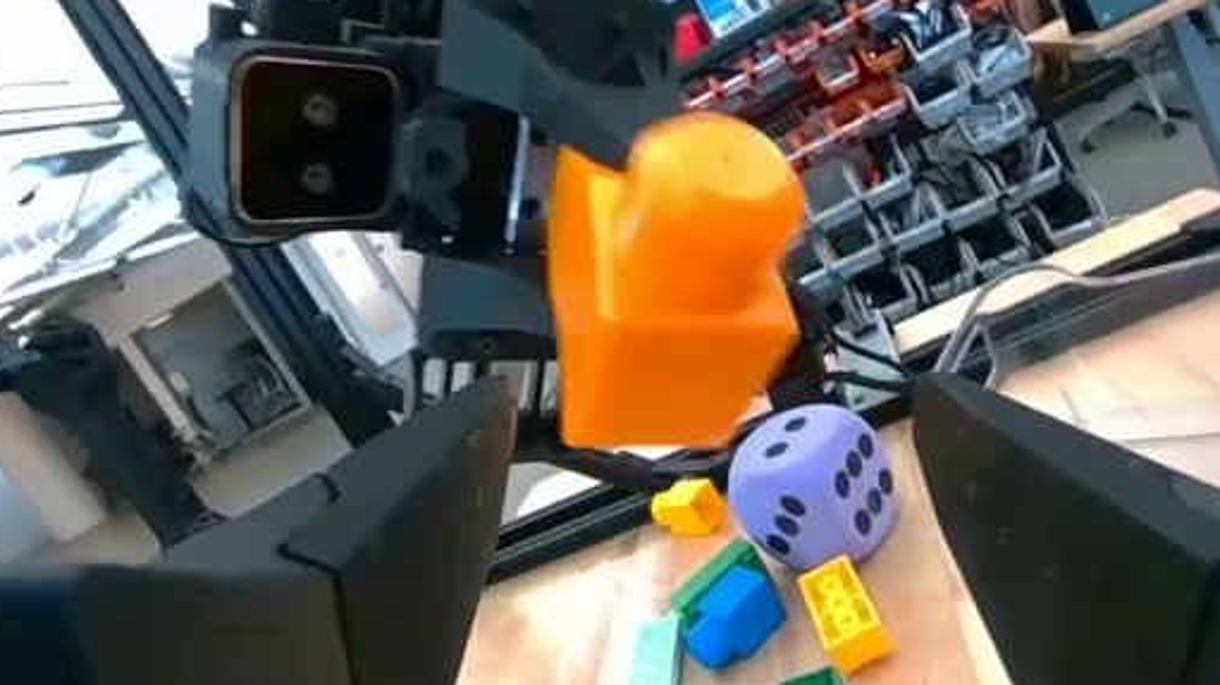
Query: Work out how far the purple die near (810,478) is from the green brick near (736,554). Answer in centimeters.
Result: The distance is about 7.8 centimeters.
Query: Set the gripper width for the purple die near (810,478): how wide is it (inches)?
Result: Looks like 4.1 inches.
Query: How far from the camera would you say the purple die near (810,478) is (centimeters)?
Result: Close to 46.7 centimeters.
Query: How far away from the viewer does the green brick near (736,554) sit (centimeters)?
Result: About 50.0 centimeters.
